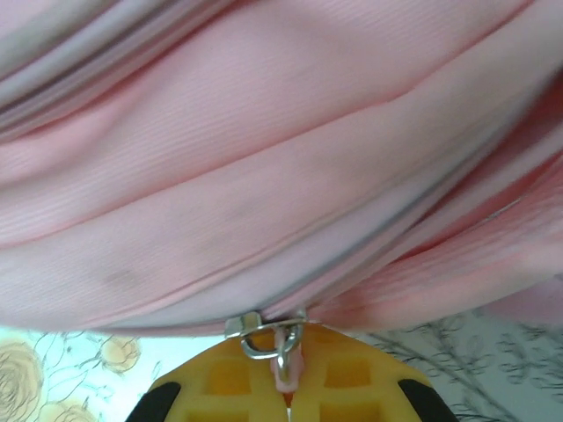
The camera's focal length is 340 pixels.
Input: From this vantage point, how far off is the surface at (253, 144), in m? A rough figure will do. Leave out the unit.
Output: 0.08
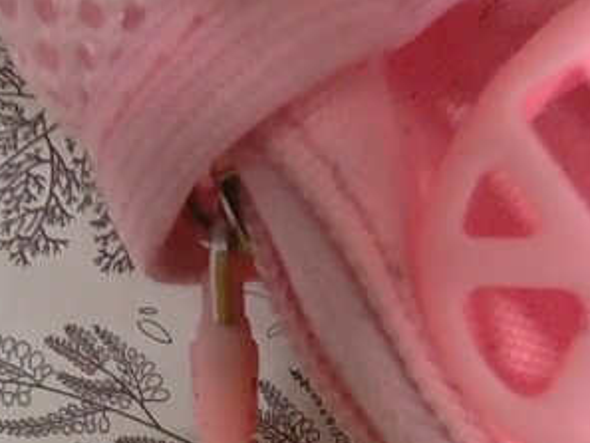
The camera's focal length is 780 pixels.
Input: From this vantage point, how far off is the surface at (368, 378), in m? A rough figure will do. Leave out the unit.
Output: 0.06
